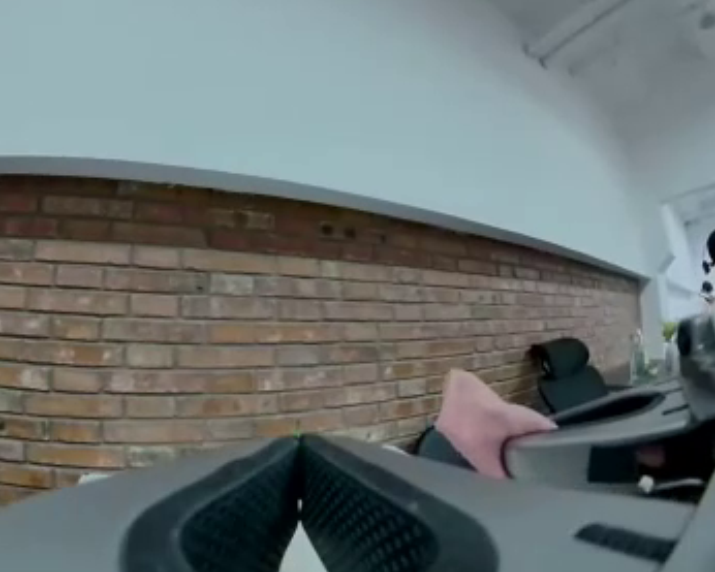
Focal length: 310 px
What distance separates point 534,184 from the camera?
Maybe 1.292 m.
What distance separates point 166,232 from the camera?
Maybe 0.641 m.
What distance separates point 554,114 from the camera?
Maybe 1.657 m.
What distance separates point 168,102 from the camera?
Maybe 0.549 m.
What distance separates point 418,273 from the camera?
Maybe 1.022 m.
What distance separates point 391,544 from the camera?
Maybe 0.069 m.
what depth is point 81,108 at
Maybe 0.444 m.
